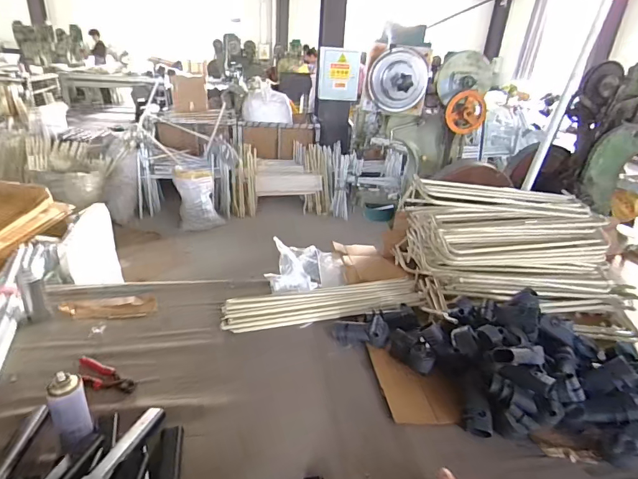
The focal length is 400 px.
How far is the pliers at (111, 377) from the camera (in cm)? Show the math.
Edges: (78, 360), (136, 386)
Actual size across the view ≈ 16.1 cm
Size in pixels = √((136 - 78)² + (386 - 360)²) = 64 px
Distance = focal length · actual size / size in pixels = 400 · 16.1 / 64 = 100.6 cm
